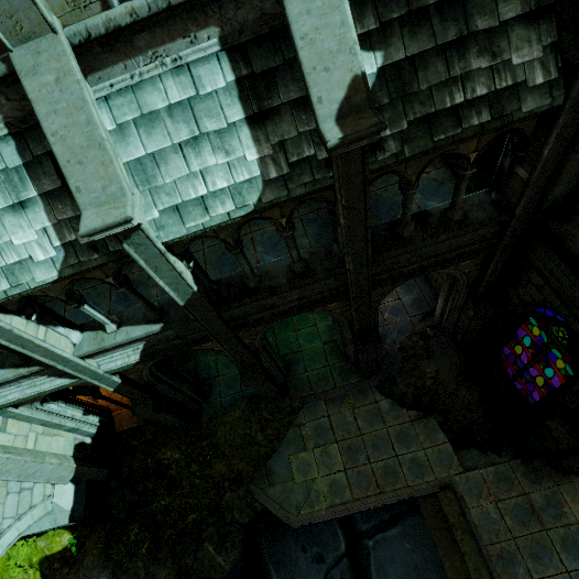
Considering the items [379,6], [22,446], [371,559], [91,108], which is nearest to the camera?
[91,108]

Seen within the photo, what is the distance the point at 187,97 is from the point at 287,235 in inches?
105

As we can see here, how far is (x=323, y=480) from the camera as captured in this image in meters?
10.9

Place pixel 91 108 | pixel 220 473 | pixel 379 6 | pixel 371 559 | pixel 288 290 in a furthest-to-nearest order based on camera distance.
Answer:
pixel 220 473 → pixel 371 559 → pixel 288 290 → pixel 379 6 → pixel 91 108

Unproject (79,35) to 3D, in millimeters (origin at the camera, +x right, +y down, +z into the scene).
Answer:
(-2500, -3019, 3886)

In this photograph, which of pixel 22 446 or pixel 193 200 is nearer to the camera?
pixel 193 200

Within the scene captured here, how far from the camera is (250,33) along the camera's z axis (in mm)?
4443

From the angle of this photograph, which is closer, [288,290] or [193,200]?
[193,200]

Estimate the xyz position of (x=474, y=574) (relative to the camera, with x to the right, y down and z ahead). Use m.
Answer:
(4.56, 7.05, 9.46)

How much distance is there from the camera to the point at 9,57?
380 cm

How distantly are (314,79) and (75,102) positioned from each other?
287 centimetres

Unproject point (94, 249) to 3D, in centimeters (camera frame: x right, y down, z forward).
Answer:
(-297, -61, 511)

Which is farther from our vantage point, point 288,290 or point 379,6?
point 288,290

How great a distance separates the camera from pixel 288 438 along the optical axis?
38.4ft

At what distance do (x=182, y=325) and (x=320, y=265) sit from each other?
10.4ft

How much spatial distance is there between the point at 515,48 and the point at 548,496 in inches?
419

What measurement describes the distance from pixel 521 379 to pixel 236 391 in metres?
8.89

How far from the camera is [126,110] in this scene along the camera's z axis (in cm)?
455

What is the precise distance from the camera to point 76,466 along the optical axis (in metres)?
10.3

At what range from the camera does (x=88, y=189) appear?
4.26 m

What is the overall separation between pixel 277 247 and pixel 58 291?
16.0ft

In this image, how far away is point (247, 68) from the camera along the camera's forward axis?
4.50 m

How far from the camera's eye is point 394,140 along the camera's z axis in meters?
4.90
